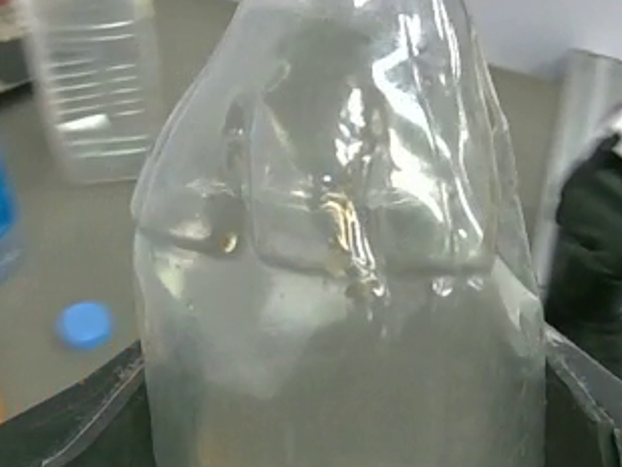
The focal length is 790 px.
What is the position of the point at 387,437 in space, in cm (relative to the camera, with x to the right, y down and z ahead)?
(0.9, 2.4, 9.2)

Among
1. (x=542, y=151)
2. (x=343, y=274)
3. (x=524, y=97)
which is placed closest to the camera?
(x=343, y=274)

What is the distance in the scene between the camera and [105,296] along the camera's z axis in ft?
1.867

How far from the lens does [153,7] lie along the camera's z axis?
80.5cm

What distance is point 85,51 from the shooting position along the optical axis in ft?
1.794

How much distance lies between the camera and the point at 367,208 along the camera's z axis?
0.292ft

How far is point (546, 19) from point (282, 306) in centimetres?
74.5

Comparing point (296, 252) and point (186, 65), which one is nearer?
point (296, 252)

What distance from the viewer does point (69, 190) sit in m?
0.633

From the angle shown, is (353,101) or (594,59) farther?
(594,59)

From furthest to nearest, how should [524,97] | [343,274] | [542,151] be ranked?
[524,97], [542,151], [343,274]

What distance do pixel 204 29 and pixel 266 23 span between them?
72.0 cm

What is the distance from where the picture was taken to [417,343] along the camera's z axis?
0.090 metres

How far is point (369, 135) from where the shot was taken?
3.57 inches

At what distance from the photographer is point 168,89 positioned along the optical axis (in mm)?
723

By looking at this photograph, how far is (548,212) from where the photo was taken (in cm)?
64.5

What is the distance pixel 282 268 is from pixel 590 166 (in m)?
0.429

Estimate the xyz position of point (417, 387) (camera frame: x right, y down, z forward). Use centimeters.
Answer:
(1.3, 1.8, 9.1)

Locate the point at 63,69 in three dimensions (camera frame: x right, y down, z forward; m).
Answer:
(-0.173, -0.115, 0.558)

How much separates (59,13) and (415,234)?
49.0 centimetres

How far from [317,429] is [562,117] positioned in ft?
2.238

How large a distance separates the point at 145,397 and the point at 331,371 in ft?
0.114

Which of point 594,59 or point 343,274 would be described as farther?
point 594,59
